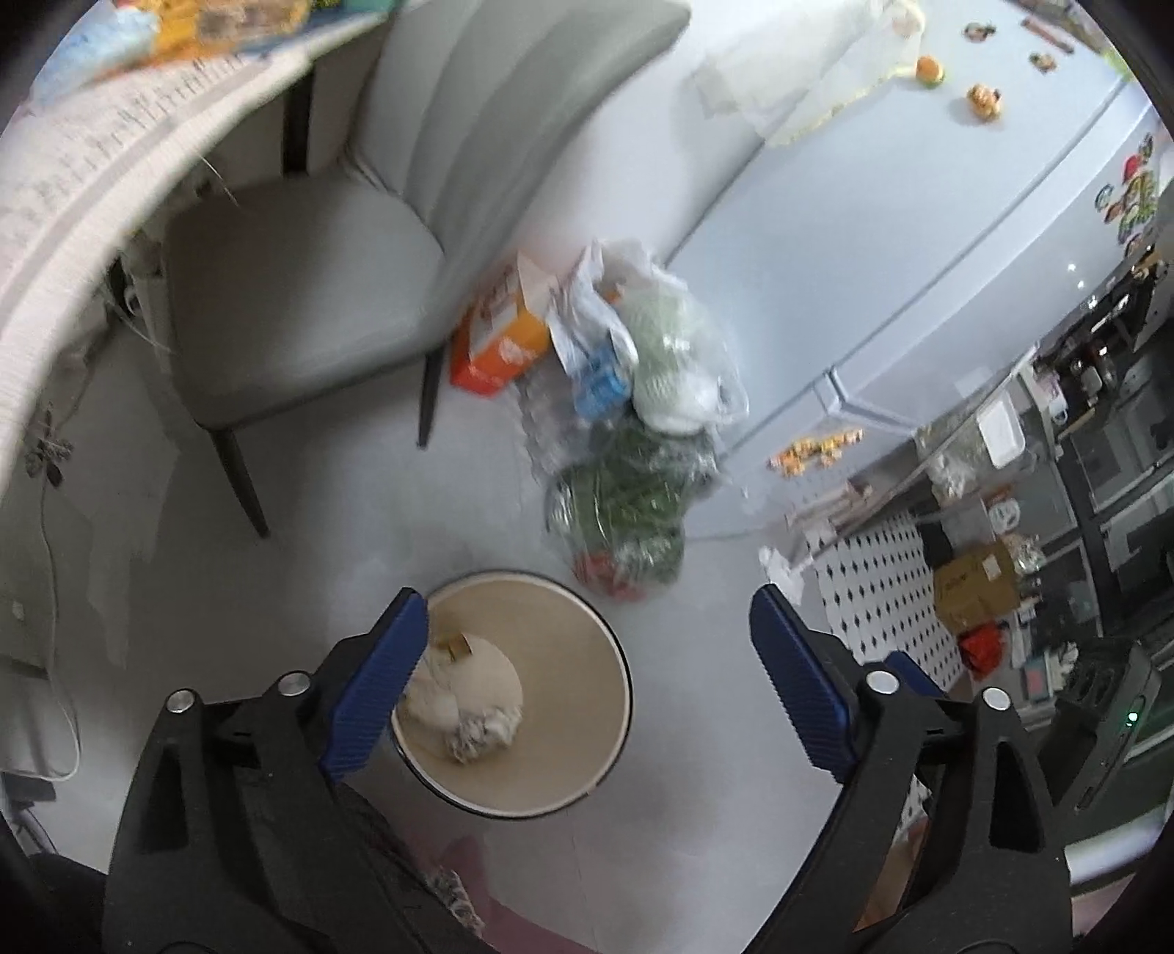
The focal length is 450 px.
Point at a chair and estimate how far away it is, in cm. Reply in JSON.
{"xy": [308, 293], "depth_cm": 43.2}
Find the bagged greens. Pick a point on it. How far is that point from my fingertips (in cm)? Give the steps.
Where the fingertips would meet: at (585, 587), depth: about 13.1 cm
Bagged greens: at (624, 505), depth: about 80.3 cm
Forward = object depth - fingertip depth = 80.3 - 13.1 = 67.2 cm
Right of the fingertips: about 6.9 cm
Down from the fingertips: about 2.9 cm
Distance = sqrt(forward^2 + right^2 + down^2) = sqrt(67.2^2 + 6.9^2 + 2.9^2) = 67.6 cm
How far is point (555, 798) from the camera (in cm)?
34.1
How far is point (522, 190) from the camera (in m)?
0.385
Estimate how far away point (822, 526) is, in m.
1.314
